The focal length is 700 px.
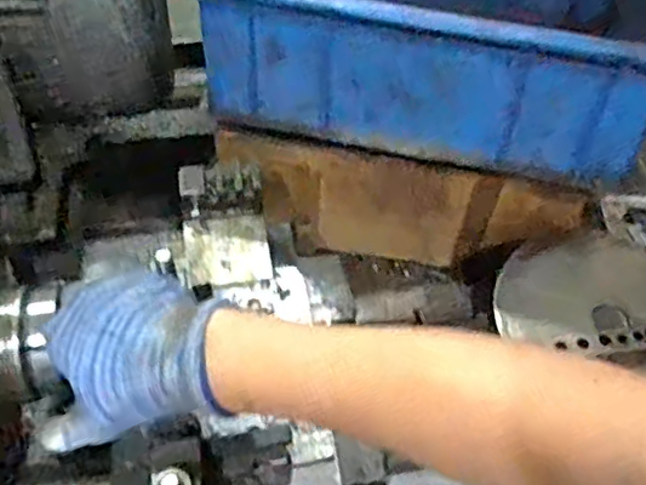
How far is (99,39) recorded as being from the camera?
629mm

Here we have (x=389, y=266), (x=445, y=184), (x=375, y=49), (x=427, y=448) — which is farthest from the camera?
(x=389, y=266)

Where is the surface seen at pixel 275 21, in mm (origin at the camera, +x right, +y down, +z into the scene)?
(-37, -177, 552)

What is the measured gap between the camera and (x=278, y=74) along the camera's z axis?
1.943 ft

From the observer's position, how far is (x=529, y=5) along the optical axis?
74.4cm

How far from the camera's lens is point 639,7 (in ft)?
2.281

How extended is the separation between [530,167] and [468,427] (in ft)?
1.187

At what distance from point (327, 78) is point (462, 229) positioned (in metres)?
0.221

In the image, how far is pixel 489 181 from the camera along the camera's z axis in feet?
2.083

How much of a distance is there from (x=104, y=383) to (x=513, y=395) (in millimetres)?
211

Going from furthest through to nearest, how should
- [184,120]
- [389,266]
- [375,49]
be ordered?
[184,120] > [389,266] > [375,49]

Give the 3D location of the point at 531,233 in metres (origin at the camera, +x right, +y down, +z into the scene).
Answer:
(0.203, -0.009, 0.667)

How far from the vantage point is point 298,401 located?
0.331 m

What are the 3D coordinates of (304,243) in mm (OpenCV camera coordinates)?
(-19, 0, 747)

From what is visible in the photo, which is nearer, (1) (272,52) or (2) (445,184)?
(1) (272,52)

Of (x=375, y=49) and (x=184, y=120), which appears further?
(x=184, y=120)

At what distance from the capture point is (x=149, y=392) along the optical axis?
363mm

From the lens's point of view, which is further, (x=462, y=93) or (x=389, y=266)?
(x=389, y=266)

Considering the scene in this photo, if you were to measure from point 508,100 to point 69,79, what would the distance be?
39.0cm

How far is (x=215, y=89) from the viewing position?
612mm

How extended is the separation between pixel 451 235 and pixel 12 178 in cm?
42.2

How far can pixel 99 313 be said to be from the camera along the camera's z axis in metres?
0.379

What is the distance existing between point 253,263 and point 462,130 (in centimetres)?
21.1
